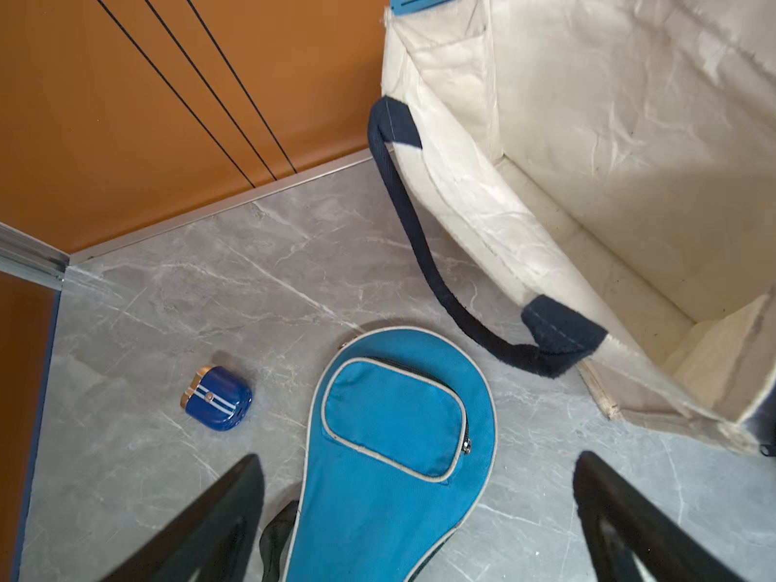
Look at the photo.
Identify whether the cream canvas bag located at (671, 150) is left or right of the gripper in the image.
Right.
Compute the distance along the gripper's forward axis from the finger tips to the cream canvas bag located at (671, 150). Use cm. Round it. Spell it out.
Twenty-two centimetres.
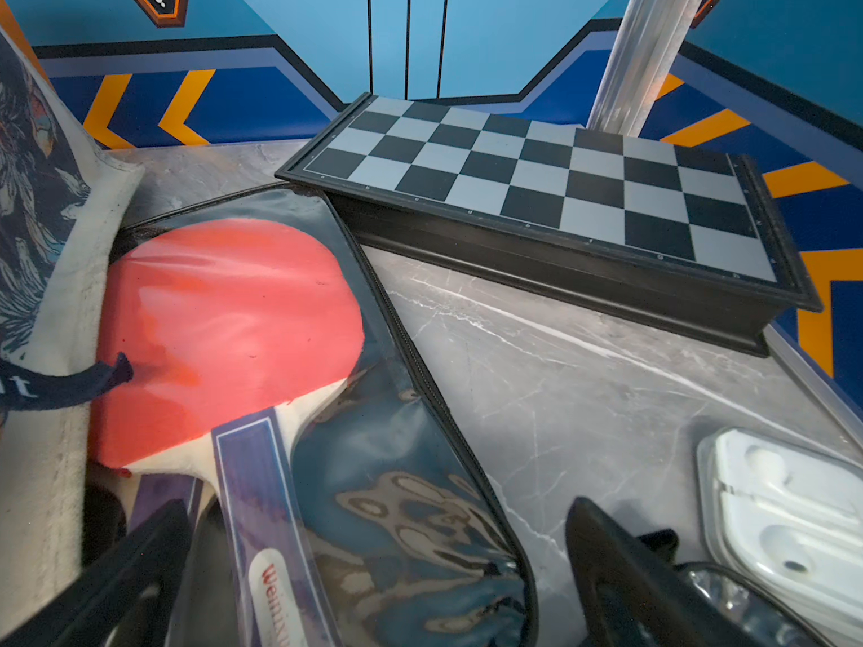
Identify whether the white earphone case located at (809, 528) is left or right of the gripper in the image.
Right.
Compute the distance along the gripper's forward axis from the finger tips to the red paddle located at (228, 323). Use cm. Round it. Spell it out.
Eleven centimetres.
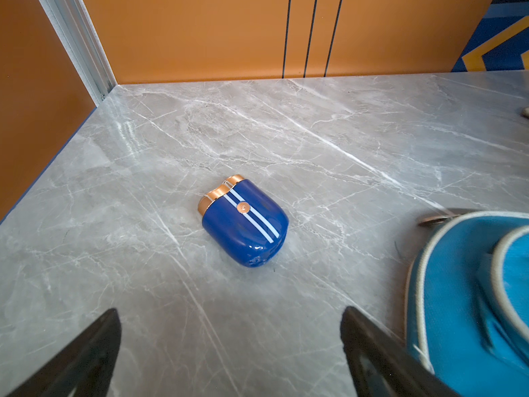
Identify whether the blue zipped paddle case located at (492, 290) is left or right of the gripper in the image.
Right.
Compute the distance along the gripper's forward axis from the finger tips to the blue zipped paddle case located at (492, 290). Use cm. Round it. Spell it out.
Two centimetres.
